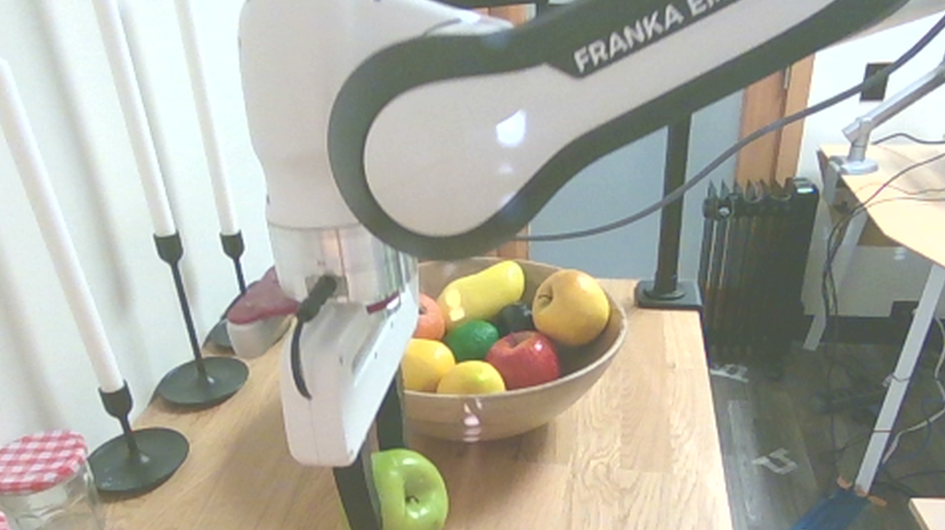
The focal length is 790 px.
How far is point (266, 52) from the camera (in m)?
0.41
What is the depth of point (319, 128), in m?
0.42
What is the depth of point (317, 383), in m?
0.43
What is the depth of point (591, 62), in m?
0.32
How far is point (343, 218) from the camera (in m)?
0.45
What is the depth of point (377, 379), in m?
0.51
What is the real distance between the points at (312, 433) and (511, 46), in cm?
23.4
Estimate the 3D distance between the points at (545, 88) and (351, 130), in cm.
8.6
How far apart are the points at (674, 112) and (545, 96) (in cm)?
5.5
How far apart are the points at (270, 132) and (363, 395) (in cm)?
16.2
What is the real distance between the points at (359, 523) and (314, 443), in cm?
12.2
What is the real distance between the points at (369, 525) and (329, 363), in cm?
16.5
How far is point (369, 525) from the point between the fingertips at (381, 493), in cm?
4.1
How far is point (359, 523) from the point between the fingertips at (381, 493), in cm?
4.1
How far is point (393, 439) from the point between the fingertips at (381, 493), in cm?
4.2
